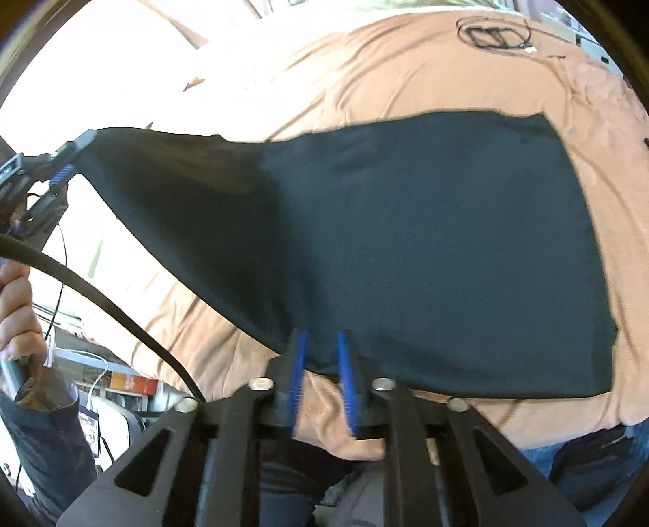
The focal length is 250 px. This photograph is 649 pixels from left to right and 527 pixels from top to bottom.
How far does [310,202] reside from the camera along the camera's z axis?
0.230 meters

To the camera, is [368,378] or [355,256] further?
[355,256]

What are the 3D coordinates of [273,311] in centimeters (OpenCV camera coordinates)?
(-3.5, 2.8, 18.6)

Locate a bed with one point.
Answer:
(252, 345)

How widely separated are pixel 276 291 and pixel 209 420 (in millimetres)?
132

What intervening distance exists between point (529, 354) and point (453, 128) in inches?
8.34

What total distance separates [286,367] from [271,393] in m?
0.015

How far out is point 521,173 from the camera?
159 mm

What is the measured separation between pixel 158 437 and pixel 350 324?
14.5cm

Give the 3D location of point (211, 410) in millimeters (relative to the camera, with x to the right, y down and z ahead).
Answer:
(-35, 45, 69)

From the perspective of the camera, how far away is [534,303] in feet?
0.426

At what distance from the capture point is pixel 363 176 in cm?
22.1

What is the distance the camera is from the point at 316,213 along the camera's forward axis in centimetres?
22.4

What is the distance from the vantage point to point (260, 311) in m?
0.178

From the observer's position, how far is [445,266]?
16.8cm

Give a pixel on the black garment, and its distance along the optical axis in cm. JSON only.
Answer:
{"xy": [406, 251], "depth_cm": 18.3}

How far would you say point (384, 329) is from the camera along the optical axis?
171mm

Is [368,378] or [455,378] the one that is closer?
[368,378]

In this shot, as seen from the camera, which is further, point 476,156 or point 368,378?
point 476,156
